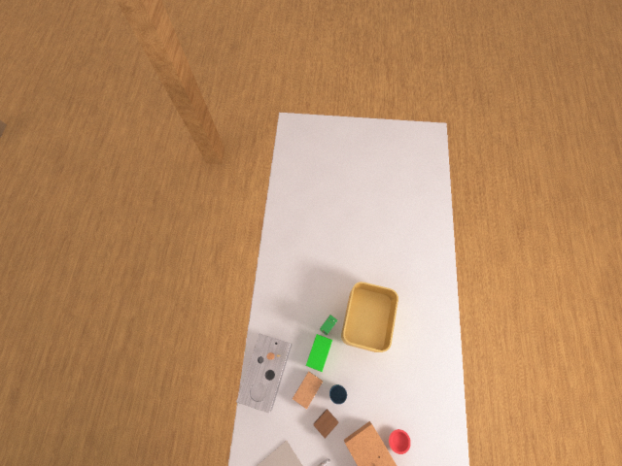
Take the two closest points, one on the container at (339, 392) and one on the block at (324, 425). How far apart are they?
2.3 cm.
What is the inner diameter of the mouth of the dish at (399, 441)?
4.2 cm.
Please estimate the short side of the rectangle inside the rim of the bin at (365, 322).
11.0 cm.
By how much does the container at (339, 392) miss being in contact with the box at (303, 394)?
2.4 cm.
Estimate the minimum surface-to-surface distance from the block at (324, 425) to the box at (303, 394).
3.5 cm.
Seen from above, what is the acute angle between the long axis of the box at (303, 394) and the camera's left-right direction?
57°.
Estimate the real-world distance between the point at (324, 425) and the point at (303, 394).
8.3 cm.
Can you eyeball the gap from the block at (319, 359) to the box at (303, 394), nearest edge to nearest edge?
1.0 cm.
